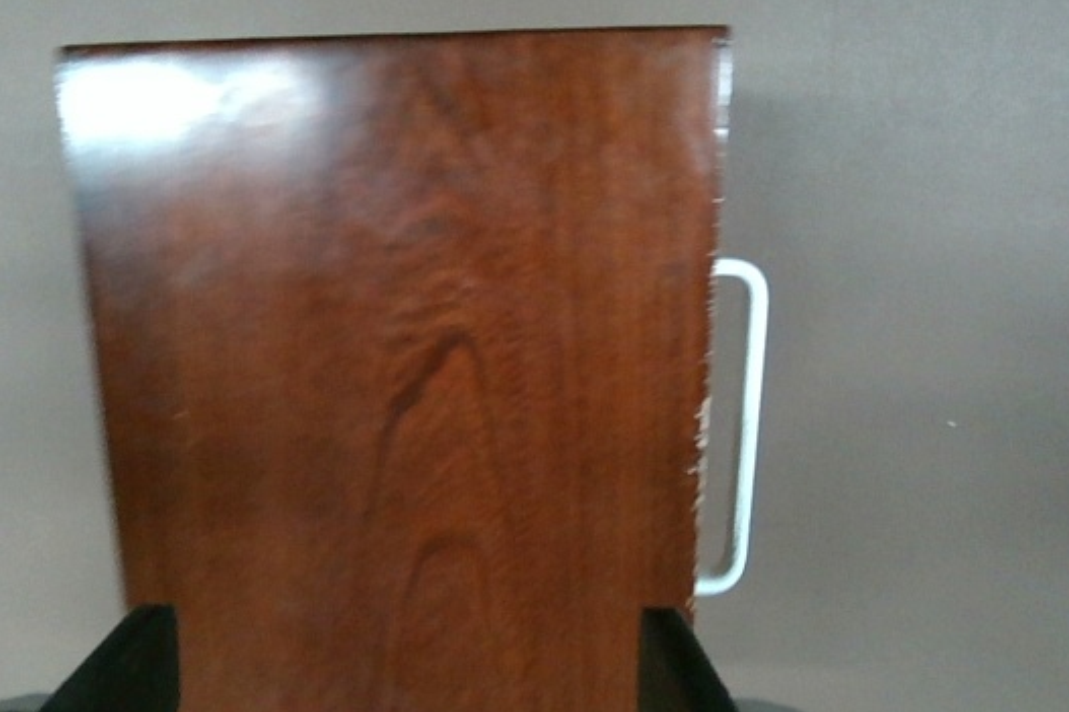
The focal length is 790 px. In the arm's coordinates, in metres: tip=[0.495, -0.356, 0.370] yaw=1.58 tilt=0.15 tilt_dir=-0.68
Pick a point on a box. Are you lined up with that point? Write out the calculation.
Box: at (410, 402)
Where the gripper would land: (468, 421)
Gap right in the picture ≈ -0.024 m
Gap up in the picture ≈ 0.008 m
Picture right, in the arm's axes = (cos(yaw), sin(yaw)) = (cos(1.58), sin(1.58)) = (-0.009, 1.000)
Picture up, in the arm's axes = (-sin(yaw), cos(yaw)) = (-1.000, -0.009)
Move = gap right * picture right + gap up * picture up = -0.024 * (-0.009, 1.000) + 0.008 * (-1.000, -0.009) = (-0.008, -0.024) m
Target = tip + move = (0.495, -0.356) + (-0.008, -0.024) = (0.487, -0.380) m
Distance to move = sqrt((-0.008)^2 + (-0.024)^2) = 0.025 m
Lined up (within 0.02 m)? 0.025 >= 0.02, so no
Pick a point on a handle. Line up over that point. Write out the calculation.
Handle: at (751, 424)
Where the gripper would land: (468, 421)
Gap right in the picture ≈ 0.173 m
Gap up in the picture ≈ -0.066 m
Picture right, in the arm's axes = (cos(yaw), sin(yaw)) = (cos(1.58), sin(1.58)) = (-0.009, 1.000)
Picture up, in the arm's axes = (-sin(yaw), cos(yaw)) = (-1.000, -0.009)
Move = gap right * picture right + gap up * picture up = 0.173 * (-0.009, 1.000) + (-0.066) * (-1.000, -0.009) = (0.064, 0.174) m
Target = tip + move = (0.495, -0.356) + (0.064, 0.174) = (0.559, -0.182) m
Distance to move = sqrt(0.064^2 + 0.174^2) = 0.185 m
Lined up to begin with (within 0.02 m)? 0.185 >= 0.02, so no
